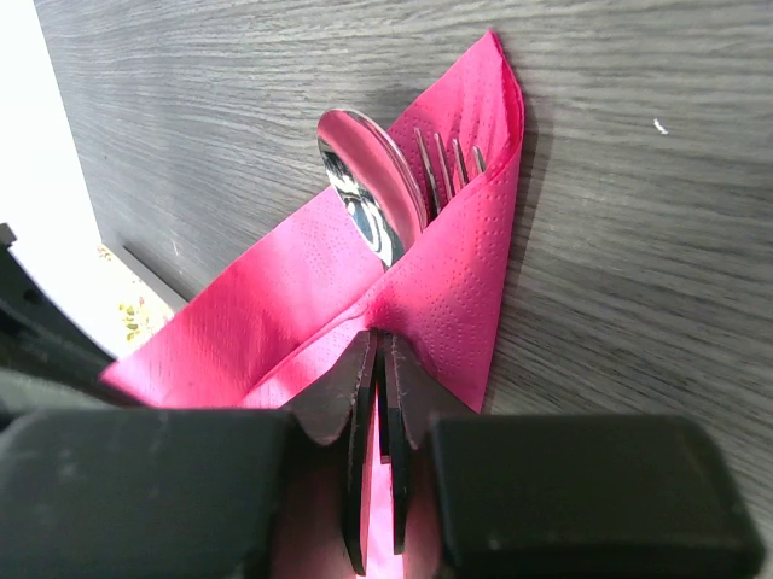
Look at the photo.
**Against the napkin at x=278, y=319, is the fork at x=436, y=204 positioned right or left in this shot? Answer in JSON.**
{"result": "right"}

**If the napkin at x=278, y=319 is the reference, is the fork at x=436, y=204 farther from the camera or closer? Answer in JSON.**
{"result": "closer"}

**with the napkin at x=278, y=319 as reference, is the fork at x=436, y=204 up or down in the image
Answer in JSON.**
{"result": "up"}

